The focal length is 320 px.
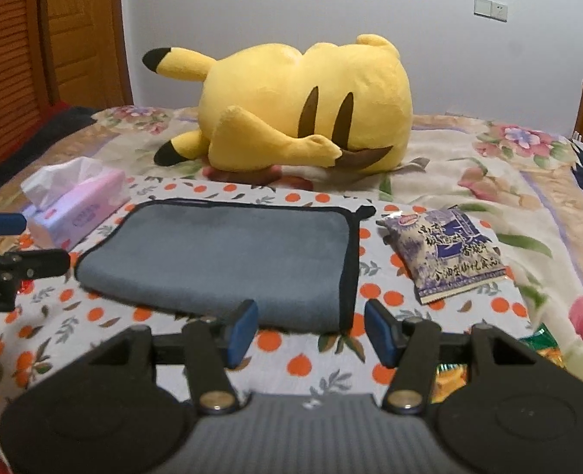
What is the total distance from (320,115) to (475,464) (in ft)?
1.615

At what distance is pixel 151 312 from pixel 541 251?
490mm

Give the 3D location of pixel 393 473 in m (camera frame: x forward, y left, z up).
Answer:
(0.037, -0.015, -0.036)

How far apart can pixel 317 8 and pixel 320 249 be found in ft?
4.546

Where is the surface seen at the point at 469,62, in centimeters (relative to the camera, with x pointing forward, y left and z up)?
(116.6, -82.1, 81.6)

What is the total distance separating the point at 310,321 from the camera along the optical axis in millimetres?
258

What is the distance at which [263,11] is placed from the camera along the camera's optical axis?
1271 mm

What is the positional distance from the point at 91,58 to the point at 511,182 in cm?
190.5

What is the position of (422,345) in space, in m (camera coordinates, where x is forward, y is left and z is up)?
(0.077, -0.034, -0.029)

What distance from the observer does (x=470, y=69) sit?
3.879 ft

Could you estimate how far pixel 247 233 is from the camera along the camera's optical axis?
14.34 inches

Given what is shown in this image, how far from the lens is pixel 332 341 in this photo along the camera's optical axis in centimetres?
25.8

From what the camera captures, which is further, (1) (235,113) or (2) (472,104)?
(2) (472,104)

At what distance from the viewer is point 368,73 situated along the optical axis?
432 millimetres

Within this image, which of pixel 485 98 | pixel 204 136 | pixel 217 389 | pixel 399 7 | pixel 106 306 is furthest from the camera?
pixel 485 98

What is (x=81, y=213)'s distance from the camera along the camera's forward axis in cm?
37.0

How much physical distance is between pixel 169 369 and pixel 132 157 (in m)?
0.576

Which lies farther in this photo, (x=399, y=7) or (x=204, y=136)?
(x=399, y=7)

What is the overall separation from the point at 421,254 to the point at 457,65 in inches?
53.85

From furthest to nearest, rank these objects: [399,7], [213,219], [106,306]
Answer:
[399,7] → [213,219] → [106,306]

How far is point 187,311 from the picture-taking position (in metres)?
0.281

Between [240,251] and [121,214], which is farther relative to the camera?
[121,214]

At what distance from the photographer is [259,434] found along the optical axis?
4.7cm
